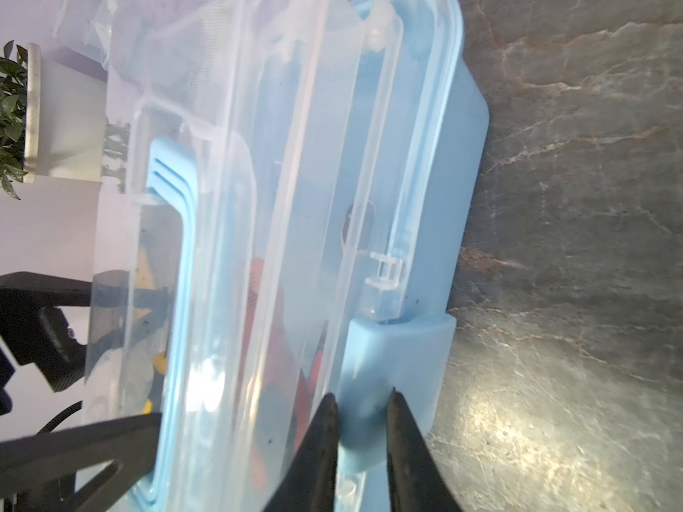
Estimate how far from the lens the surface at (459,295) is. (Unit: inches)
Roughly 6.0in.
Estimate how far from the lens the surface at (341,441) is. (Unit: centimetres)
Around 8.6cm.
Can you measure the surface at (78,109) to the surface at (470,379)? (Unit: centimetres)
Around 52.0cm.
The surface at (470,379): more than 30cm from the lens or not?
Nope.
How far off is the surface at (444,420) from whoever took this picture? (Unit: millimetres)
That's 157mm.
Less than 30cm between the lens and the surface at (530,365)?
Yep.
